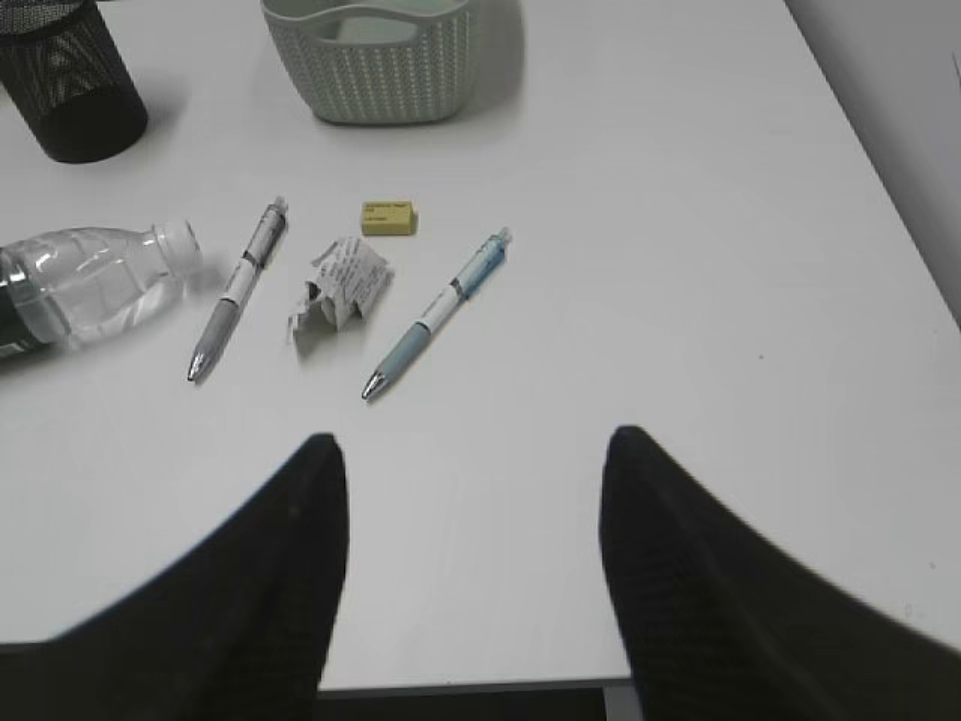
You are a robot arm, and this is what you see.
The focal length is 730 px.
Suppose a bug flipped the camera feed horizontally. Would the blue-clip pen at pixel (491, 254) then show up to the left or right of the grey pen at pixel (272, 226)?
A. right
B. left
B
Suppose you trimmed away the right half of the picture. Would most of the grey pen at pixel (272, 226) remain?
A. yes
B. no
A
